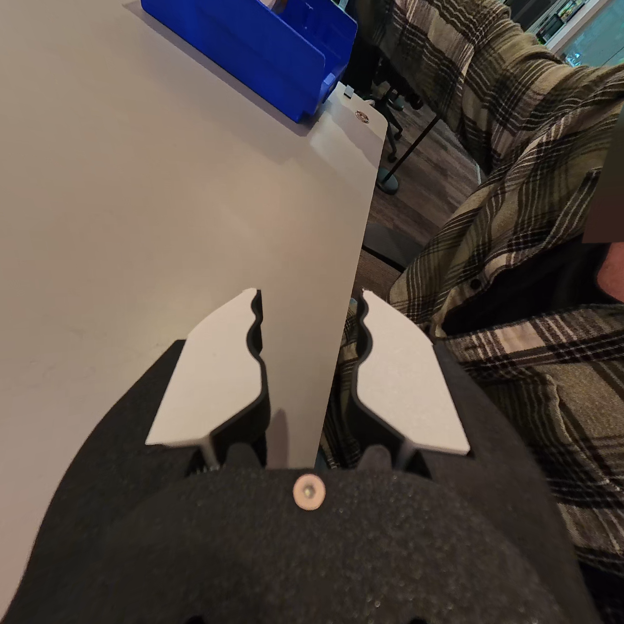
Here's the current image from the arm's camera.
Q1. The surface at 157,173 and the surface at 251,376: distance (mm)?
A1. 311 millimeters

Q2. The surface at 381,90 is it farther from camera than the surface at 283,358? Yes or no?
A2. Yes

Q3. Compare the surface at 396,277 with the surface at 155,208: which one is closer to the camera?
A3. The surface at 155,208

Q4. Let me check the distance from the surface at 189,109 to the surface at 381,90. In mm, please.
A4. 2794 millimeters

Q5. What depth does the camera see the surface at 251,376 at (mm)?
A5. 78 millimeters

